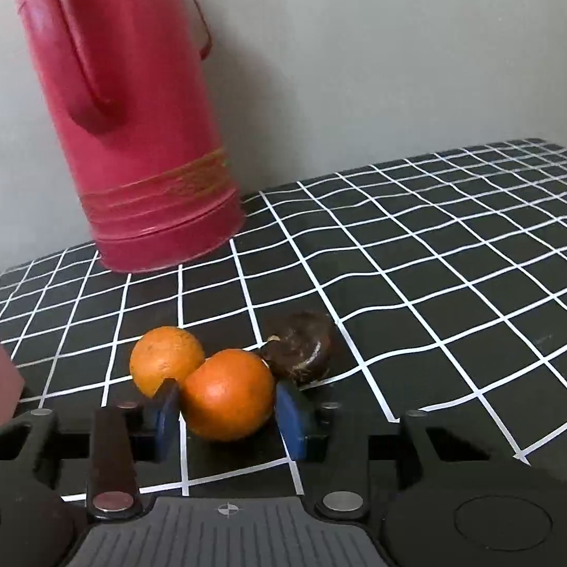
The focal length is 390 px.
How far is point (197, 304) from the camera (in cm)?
26.6
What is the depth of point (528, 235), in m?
0.23
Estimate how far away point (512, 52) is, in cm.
37.1
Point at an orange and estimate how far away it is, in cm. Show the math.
Position in the image: (230, 394)
Opposite edges: (192, 431), (265, 364)
Size in pixels = sqrt((265 - 192)^2 + (431 - 364)^2) = 99 px
Actual size ≈ 4.0 cm
Distance = focal length * actual size / size in pixels = 390 * 4.0 / 99 = 15.8 cm
